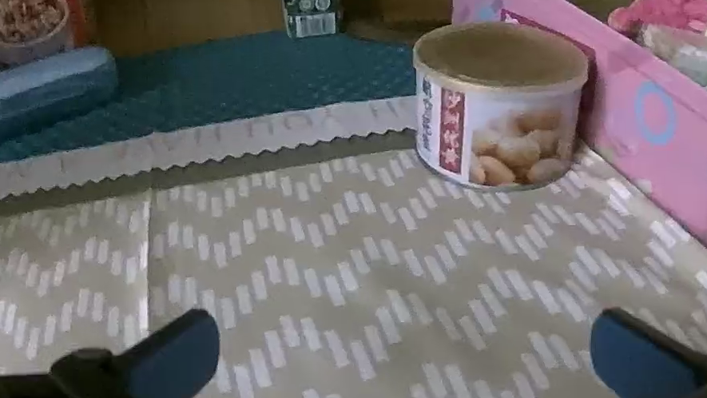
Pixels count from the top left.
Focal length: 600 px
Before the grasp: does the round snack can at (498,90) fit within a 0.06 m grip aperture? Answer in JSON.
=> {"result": false}
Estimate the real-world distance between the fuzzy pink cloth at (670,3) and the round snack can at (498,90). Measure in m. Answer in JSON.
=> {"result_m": 0.240}
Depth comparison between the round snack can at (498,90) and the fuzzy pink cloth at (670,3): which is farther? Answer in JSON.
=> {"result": "fuzzy pink cloth"}
